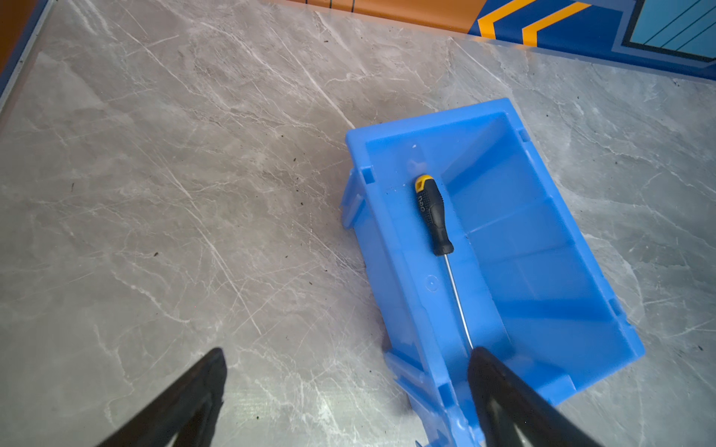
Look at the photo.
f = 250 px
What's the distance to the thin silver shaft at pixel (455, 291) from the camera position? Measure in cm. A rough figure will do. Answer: 27
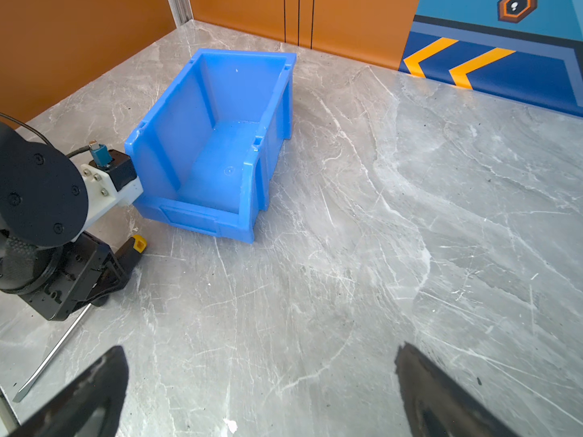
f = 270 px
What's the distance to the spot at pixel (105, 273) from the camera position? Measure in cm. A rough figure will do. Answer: 29
